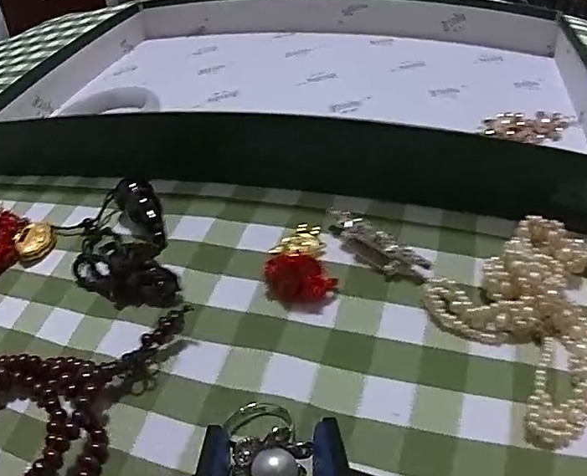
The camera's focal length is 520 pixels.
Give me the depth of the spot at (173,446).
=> 13.0 cm
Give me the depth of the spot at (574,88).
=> 26.4 cm
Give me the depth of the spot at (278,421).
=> 13.3 cm
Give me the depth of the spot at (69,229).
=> 21.1 cm
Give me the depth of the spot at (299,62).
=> 32.1 cm
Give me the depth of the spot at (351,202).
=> 20.5 cm
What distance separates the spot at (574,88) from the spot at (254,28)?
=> 23.7 cm
